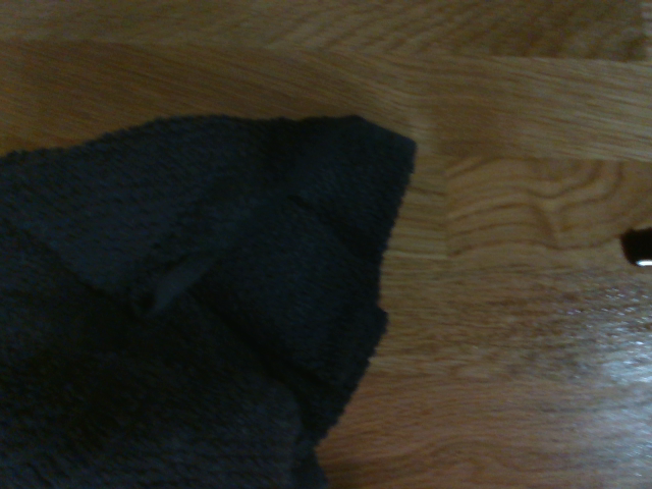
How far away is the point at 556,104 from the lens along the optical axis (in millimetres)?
298

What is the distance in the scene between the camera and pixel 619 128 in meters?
0.29

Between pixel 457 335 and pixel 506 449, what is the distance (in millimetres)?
51

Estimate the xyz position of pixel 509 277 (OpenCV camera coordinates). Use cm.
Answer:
(8.3, 1.8, 28.1)

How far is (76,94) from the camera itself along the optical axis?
30.4 centimetres

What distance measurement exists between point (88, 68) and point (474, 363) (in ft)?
0.76

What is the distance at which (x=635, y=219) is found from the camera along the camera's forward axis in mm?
285

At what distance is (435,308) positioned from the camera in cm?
27.8

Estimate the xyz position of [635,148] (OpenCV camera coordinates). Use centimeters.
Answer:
(14.4, -4.3, 29.3)

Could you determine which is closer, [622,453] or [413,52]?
[622,453]

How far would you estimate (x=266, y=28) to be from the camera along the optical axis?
0.31m

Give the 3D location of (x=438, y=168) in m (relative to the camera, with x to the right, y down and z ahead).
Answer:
(0.053, -0.033, 0.293)

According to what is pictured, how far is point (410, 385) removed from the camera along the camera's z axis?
0.888ft

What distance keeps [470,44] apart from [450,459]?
0.20m

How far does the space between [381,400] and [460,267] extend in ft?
0.23

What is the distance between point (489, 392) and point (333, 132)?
0.435 ft

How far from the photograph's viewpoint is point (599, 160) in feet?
0.96

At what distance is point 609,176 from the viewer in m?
0.29

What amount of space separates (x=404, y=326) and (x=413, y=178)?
0.07 meters
